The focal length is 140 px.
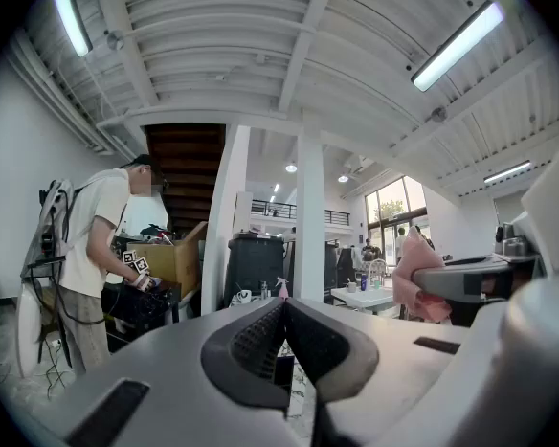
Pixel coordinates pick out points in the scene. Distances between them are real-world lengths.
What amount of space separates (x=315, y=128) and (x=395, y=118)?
47.90 inches

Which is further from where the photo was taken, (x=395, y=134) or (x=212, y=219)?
(x=395, y=134)

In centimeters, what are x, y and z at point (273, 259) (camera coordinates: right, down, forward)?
(-6.3, 36.5, 142.3)

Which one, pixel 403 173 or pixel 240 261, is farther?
pixel 403 173

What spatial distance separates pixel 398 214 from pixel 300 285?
5.142 metres

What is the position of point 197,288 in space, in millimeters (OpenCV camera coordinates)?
(-852, 669, 1317)

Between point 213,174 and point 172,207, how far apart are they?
1066 millimetres

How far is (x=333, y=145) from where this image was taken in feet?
6.112

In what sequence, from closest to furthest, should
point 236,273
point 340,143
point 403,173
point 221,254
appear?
point 236,273, point 221,254, point 340,143, point 403,173

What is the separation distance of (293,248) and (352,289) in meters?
0.820

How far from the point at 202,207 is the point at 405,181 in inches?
238.42

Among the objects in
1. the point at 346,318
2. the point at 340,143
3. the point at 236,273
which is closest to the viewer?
the point at 346,318

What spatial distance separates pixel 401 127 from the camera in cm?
154.3

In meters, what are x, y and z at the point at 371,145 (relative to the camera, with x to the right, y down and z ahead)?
(1.405, -1.221, 1.852)

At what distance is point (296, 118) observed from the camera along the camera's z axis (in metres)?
1.571

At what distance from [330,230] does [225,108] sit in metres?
4.873

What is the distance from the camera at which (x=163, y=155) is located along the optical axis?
6.140ft

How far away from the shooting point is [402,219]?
4110mm

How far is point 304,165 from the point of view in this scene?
139.9 centimetres

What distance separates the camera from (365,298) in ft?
3.506

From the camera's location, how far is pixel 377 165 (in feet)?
13.361

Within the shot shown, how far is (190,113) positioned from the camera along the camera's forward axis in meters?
1.334
